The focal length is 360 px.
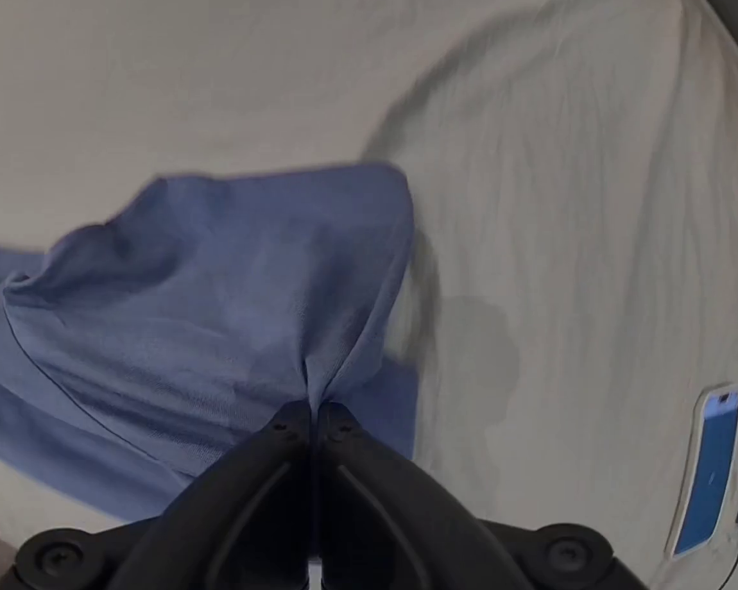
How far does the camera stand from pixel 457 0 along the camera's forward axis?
0.901 feet

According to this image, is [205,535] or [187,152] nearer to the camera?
[205,535]

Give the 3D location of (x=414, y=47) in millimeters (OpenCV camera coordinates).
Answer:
(46, -203, 258)

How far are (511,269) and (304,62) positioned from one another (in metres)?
0.222

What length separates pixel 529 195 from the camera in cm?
24.2

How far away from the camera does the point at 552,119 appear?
25.6 centimetres

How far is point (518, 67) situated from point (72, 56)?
0.451 meters

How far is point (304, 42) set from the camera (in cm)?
25.3

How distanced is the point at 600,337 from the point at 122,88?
43.4 centimetres

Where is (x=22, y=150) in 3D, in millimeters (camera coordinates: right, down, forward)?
(-326, -131, 218)

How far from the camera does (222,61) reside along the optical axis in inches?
9.63

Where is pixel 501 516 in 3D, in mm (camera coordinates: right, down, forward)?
(91, 145, 206)

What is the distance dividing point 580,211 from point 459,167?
0.100 metres

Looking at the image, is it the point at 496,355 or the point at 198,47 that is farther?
the point at 198,47

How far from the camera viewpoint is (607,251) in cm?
24.0

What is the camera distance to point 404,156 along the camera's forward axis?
0.239 meters

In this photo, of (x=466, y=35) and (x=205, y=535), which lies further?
(x=466, y=35)

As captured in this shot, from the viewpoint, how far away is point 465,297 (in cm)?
22.7

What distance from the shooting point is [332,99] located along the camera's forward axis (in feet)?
0.799

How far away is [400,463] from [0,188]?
0.397 m

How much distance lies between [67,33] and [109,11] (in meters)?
0.061
